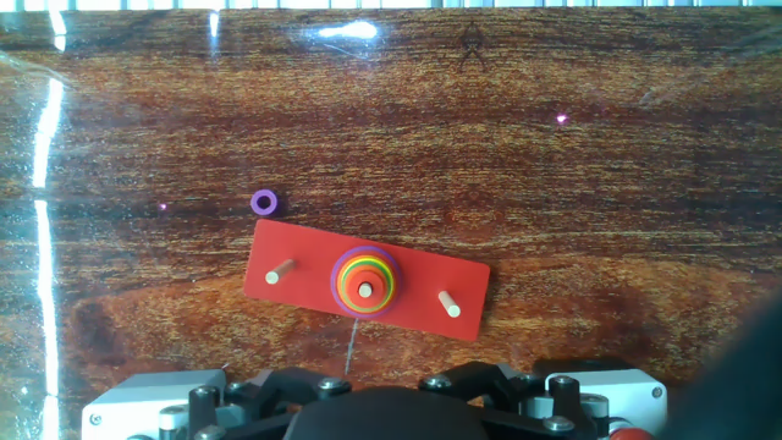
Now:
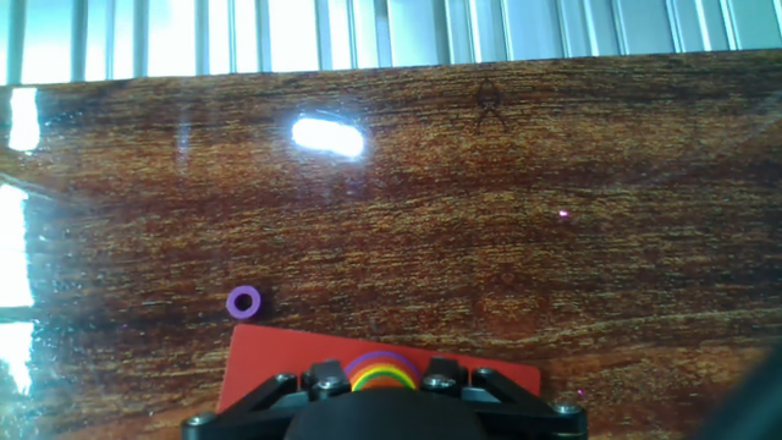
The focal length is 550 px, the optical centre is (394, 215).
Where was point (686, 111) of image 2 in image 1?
[641, 61]
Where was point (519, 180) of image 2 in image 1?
[491, 114]
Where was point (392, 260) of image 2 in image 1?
[382, 176]
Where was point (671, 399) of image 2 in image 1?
[593, 296]
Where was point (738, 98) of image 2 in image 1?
[690, 51]
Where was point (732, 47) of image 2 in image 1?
[693, 3]
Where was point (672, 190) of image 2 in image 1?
[619, 129]
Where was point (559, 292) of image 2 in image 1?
[513, 209]
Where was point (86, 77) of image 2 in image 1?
[132, 6]
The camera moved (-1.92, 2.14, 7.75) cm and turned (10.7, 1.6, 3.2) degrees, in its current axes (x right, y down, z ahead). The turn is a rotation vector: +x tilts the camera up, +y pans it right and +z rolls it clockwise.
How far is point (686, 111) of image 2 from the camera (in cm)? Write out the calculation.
Same point in image 1: (641, 61)
Lens distortion: small
Corrected for the turn = (641, 61) rotated by (-10.7, -1.6, -3.2) degrees = (609, 156)
Shift in x = 609 - 686 = -77 px
Pixels from centre = 609 - 394 = 215 px
Depth = (focal length · move right - pixels from centre · move ahead) / shift = (550 · (-1.92) - 215 · 7.75) / (-77) = (-1056 - 1666.25) / (-77) = -2722.25 / (-77) = 35.4 cm
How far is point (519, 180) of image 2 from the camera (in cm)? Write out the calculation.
Same point in image 1: (491, 114)
Lens distortion: small
Corrected for the turn = (491, 114) rotated by (-10.7, -1.6, -3.2) degrees = (471, 213)
Shift in x = 471 - 519 = -48 px
Pixels from centre = 471 - 394 = 77 px
Depth = (focal length · move right - pixels from centre · move ahead) / shift = (550 · (-1.92) - 77 · 7.75) / (-48) = (-1056 - 596.75) / (-48) = -1652.75 / (-48) = 34.4 cm
